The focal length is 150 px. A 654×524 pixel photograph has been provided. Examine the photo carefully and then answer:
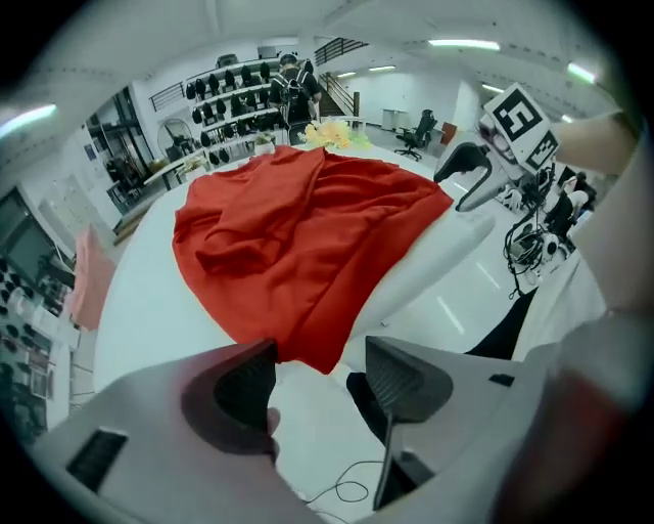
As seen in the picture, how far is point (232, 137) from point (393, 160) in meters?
2.949

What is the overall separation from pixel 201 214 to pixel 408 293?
0.322 meters

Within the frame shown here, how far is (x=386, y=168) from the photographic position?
24.5 cm

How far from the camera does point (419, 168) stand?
34.9cm

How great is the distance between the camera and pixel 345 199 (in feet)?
0.723

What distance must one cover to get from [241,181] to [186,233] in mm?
144

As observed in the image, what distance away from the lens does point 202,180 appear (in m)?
0.251

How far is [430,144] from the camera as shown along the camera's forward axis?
3222mm

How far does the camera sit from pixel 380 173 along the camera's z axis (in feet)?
0.814

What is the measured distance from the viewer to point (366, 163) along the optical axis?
25.2 cm

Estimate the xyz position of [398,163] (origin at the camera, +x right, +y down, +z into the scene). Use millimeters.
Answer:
(208, -277, 364)

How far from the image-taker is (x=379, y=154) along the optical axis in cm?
40.9

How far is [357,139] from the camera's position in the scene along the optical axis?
42.3 cm

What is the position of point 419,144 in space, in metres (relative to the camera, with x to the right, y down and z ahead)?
(2.011, -2.462, 2.460)

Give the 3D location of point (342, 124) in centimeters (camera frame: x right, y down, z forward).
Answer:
(6.5, -47.0, 42.0)

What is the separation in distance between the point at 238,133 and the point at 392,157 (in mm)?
2928
